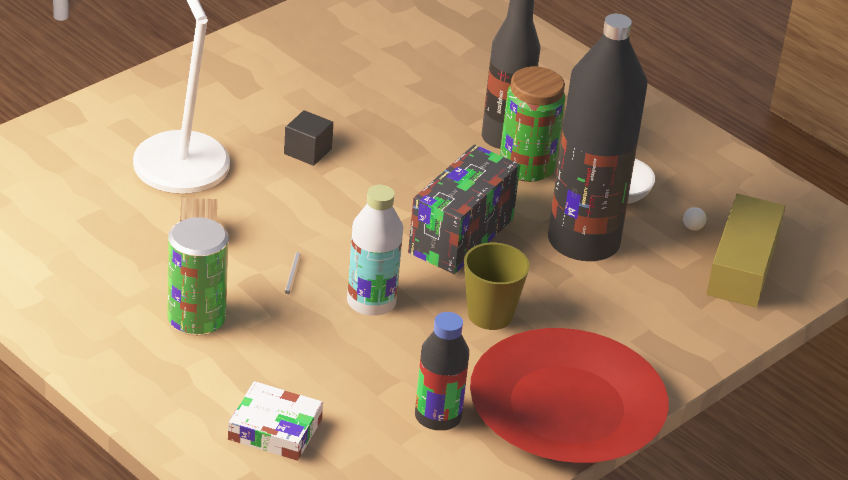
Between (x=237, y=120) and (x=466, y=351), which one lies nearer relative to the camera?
(x=466, y=351)

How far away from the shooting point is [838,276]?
9.081 ft

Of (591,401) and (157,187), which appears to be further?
(157,187)

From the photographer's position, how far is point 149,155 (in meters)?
2.82

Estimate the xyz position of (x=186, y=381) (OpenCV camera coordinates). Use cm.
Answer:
(-25.9, 15.4, 253.0)

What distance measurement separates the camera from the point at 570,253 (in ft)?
9.02

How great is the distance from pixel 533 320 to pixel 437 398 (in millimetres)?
230

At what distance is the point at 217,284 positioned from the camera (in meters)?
2.55

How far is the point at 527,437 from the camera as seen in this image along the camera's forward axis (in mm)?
2489

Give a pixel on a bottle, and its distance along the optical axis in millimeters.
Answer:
[375,254], 2587 millimeters

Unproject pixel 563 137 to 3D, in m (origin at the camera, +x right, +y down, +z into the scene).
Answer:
(0.162, -0.119, 2.685)

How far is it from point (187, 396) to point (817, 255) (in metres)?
0.80

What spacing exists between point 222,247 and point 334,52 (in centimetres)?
59.5

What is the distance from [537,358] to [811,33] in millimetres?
1744

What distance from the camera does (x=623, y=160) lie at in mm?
2670

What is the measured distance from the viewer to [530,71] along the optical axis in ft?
9.26

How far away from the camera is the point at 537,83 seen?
2.80 m
